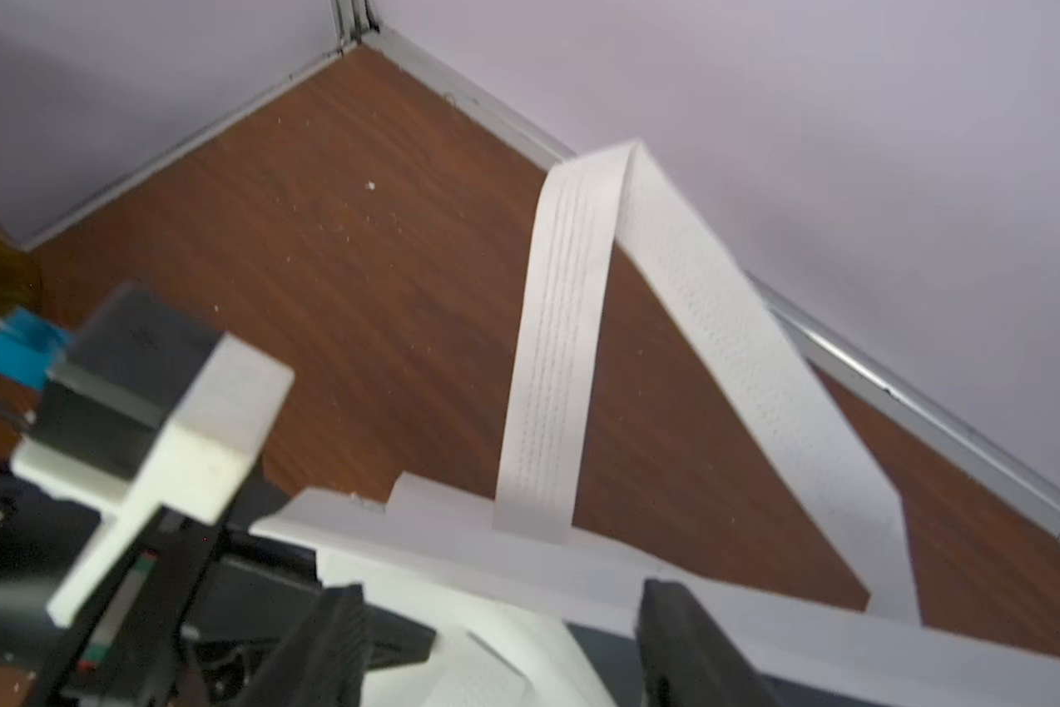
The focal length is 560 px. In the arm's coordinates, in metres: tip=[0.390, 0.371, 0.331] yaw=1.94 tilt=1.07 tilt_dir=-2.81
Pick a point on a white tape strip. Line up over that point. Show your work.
White tape strip: at (585, 186)
Spot straight below the gripper: (462, 669)
Gap right in the image ≈ 0.032 m
Gap up in the image ≈ 0.119 m
Image right, in the arm's axes = (cos(yaw), sin(yaw)) = (cos(1.94), sin(1.94)) = (-0.361, 0.933)
Image up, in the arm's axes = (-sin(yaw), cos(yaw)) = (-0.933, -0.361)
Move = gap right × image right + gap up × image up = 0.032 × (-0.361, 0.933) + 0.119 × (-0.933, -0.361) = (-0.123, -0.013) m
New position = tip + move = (0.390, 0.371) + (-0.123, -0.013) = (0.267, 0.358) m
Distance to move = √((-0.123)² + (-0.013)²) = 0.124 m
Lined up to begin with (within 0.02 m)? 0.124 ≥ 0.02, so no
